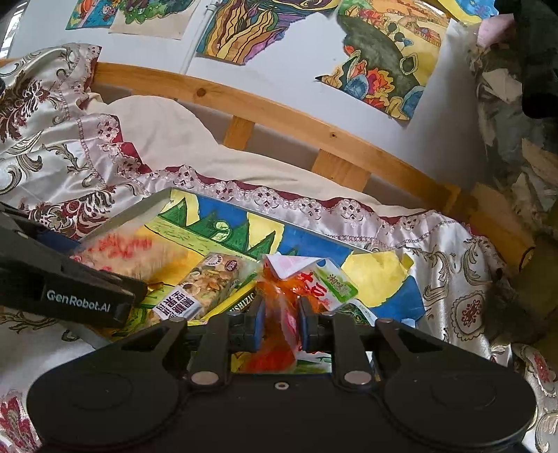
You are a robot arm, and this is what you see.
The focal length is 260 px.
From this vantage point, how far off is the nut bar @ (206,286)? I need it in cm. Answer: 20.5
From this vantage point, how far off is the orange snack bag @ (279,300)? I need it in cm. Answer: 14.5
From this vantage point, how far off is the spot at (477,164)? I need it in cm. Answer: 51.9
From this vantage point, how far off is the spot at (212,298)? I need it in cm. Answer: 19.4
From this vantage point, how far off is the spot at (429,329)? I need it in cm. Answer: 22.8
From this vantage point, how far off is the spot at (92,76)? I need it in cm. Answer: 40.3
